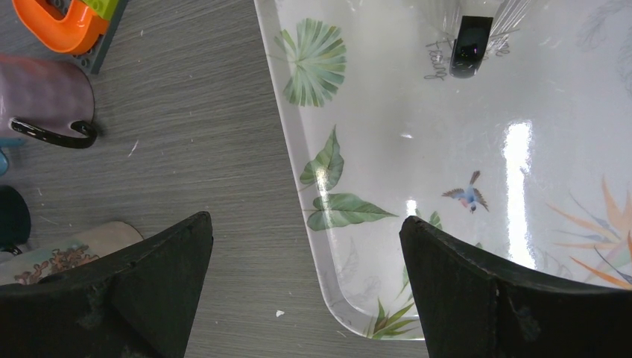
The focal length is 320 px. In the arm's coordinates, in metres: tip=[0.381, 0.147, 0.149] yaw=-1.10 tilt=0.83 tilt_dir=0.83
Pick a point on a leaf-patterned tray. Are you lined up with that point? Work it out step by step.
Leaf-patterned tray: at (479, 153)
Spot straight below the gripper: (362, 189)
Gap right in the picture ~ 0.086 m
Gap up in the picture ~ 0.032 m
Picture right, in the arm's axes = (cos(yaw), sin(yaw)) = (cos(-1.10), sin(-1.10)) = (0.454, -0.891)
Picture up, in the arm's axes = (-sin(yaw), cos(yaw)) = (0.891, 0.454)
Move = gap right * picture right + gap up * picture up = 0.086 * (0.454, -0.891) + 0.032 * (0.891, 0.454) = (0.068, -0.062) m
New position = tip + move = (0.381, 0.147) + (0.068, -0.062) = (0.449, 0.085) m
Distance to move = sqrt(0.068**2 + (-0.062)**2) = 0.092 m
Lined up (within 0.02 m)? 0.092 >= 0.02, so no
